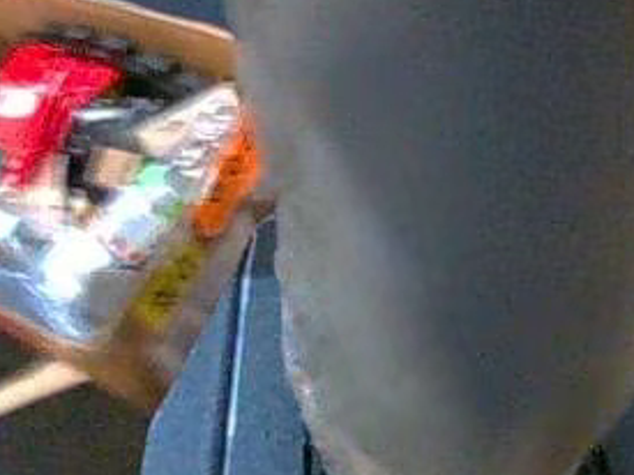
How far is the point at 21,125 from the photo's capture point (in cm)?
83.8

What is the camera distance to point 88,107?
32.90 inches

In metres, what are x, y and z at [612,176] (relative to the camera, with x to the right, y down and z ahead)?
(0.016, -0.003, 0.050)

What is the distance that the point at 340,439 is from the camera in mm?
70

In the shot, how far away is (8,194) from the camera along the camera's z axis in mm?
819

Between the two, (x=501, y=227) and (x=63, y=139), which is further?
(x=63, y=139)

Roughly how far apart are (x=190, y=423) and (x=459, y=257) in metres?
0.03

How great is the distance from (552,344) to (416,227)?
0.041 ft

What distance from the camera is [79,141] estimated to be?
828 millimetres

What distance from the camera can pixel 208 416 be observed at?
75 millimetres

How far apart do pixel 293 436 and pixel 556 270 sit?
2.6 centimetres

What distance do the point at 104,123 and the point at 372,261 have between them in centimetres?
79.4

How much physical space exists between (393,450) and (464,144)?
0.03m

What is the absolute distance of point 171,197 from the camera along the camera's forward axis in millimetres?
762

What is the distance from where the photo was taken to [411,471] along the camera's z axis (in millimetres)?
69

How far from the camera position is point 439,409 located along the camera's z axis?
6.4 cm

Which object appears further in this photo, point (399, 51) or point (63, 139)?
point (63, 139)

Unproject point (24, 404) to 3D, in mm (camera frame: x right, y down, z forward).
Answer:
(-258, 144, 845)

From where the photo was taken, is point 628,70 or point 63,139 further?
point 63,139

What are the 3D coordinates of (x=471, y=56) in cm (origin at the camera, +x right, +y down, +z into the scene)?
(0.8, -0.9, 4.6)
